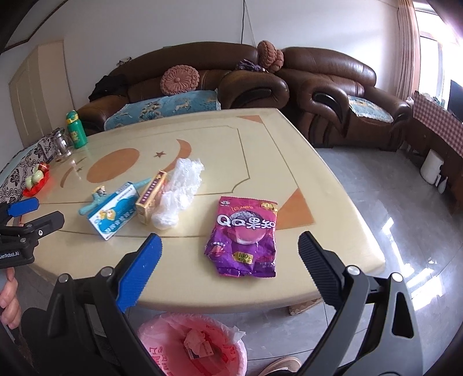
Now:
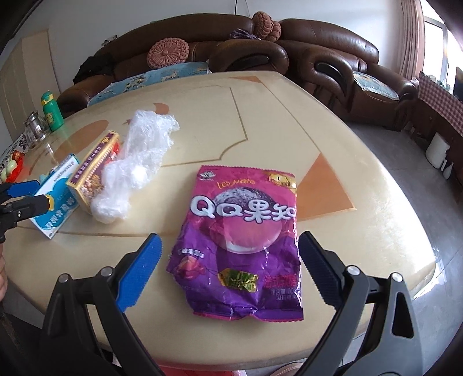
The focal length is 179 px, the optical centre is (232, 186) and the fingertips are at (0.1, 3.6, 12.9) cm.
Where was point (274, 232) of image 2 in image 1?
[261, 234]
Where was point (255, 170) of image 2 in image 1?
[253, 200]
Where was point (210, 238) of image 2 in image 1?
[228, 237]
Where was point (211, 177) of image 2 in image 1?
[228, 204]
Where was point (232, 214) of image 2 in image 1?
[240, 225]
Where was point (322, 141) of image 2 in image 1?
[301, 179]
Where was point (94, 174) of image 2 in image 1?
[153, 198]
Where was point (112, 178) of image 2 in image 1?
[169, 202]
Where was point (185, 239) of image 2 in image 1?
[215, 237]
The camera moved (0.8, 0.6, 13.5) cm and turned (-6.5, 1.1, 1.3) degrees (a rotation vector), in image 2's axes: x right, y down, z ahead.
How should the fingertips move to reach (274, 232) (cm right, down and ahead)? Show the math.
Match in image 1: (261, 234)
Lens distortion: too large to triangulate
Depth by eye ≈ 13.7 cm
Right of the camera ≈ 3.4 cm
Down from the camera ≈ 3.8 cm
Offset = (right, down, depth) − fingertips = (3.4, 3.8, 13.7) − (0.1, 3.6, 12.9) = (3.3, 0.2, 0.8) cm
If I closed now, would that point be between the fingertips? maybe
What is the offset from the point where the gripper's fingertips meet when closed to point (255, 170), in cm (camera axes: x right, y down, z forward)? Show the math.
Match in image 1: (253, 200)
Lens distortion: small
With the camera's turn undone = (253, 200) rotated by (6.5, -1.1, -1.3) degrees = (250, 179)
Shift in y = 179 − 170 = 9 px, too small to triangulate
Depth by eye ≈ 19.4 cm
Right of the camera = (x − centre x) × depth / focal length = (255 − 232) × 19.4 / 179 = 2.5 cm
Down from the camera = (y − centre y) × depth / focal length = (170 − 186) × 19.4 / 179 = -1.7 cm
Offset = (right, down, depth) − fingertips = (2.5, -1.7, 19.4) − (0.1, 3.6, 12.9) = (2.4, -5.3, 6.5) cm
If I closed now, would that point be between the fingertips? no
